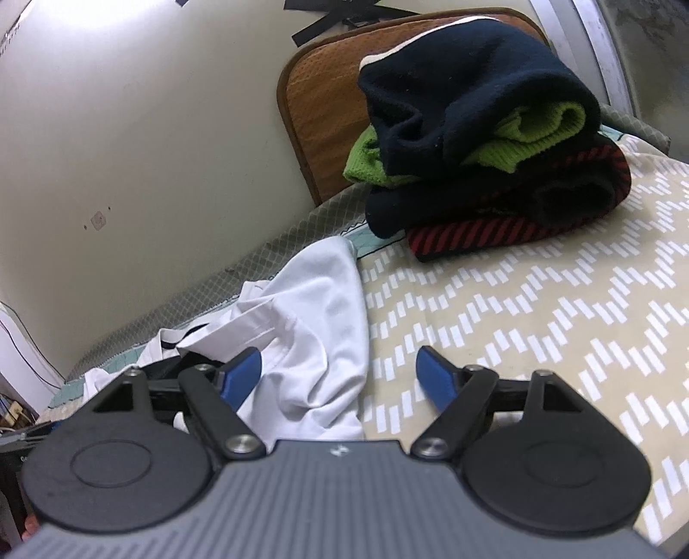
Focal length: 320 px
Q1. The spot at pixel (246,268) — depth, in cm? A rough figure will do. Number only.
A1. 38

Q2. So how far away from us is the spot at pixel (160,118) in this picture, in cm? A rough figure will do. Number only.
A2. 29

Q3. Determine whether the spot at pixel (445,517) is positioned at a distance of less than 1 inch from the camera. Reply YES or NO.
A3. NO

